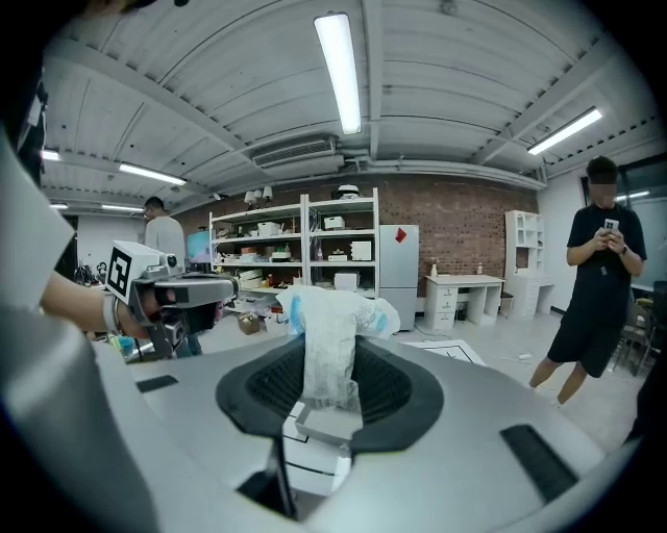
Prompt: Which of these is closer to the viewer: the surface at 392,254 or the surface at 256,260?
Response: The surface at 392,254.

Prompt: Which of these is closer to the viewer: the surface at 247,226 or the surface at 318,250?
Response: The surface at 318,250.

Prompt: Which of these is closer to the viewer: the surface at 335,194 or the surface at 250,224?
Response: The surface at 335,194.

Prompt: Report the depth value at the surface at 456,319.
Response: 225 cm.

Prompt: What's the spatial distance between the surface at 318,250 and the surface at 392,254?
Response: 106 cm.

